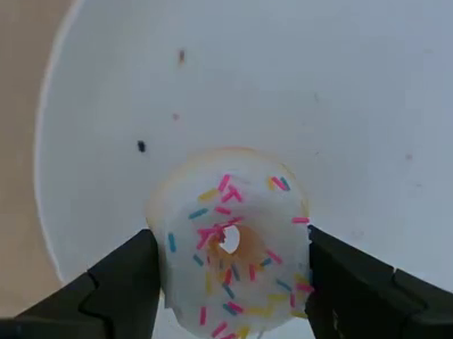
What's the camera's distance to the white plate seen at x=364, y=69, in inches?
5 in
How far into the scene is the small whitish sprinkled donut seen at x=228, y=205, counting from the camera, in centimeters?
9 cm
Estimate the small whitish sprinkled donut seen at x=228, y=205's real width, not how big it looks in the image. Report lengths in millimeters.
36 mm
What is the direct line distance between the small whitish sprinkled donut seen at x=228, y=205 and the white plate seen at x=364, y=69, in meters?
0.07 m
